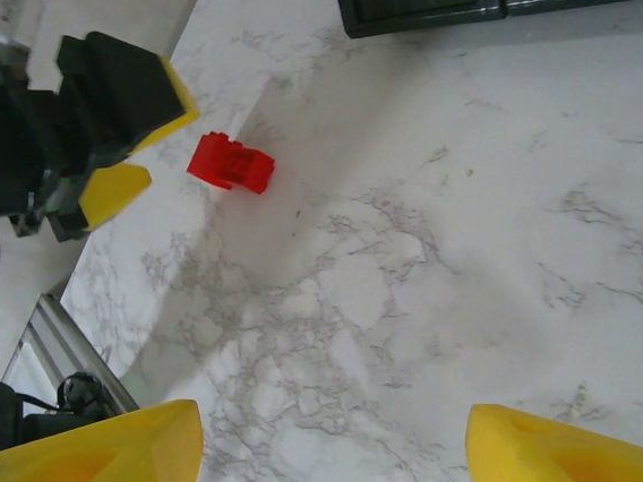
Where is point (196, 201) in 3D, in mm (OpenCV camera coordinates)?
(-123, -38, 444)

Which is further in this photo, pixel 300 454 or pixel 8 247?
pixel 8 247

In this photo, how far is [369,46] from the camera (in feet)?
1.149

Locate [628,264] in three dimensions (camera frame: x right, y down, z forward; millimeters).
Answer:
(135, 10, 191)

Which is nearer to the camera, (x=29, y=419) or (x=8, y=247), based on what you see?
(x=29, y=419)

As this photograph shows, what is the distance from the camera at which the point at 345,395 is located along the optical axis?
26.3cm

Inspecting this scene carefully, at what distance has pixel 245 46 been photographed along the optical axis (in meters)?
0.481

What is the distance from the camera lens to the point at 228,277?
0.373 m

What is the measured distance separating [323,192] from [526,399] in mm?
195

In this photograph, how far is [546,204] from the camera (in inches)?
8.78

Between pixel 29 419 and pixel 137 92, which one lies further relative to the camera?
pixel 29 419

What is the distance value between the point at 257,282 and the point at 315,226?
0.215 ft

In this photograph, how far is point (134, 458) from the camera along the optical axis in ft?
0.217

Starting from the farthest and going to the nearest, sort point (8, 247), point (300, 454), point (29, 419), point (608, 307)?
point (8, 247), point (29, 419), point (300, 454), point (608, 307)

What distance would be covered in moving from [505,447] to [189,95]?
24.1 cm

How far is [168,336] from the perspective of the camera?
0.402 metres

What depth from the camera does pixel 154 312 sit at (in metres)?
0.429

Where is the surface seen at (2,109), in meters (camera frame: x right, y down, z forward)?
(-0.161, -0.067, 0.229)

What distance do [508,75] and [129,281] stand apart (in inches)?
16.19

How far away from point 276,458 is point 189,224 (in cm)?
24.3

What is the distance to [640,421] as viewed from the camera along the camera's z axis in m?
0.171

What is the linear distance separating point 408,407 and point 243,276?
0.176 m

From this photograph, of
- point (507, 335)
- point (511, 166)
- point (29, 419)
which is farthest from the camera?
point (29, 419)
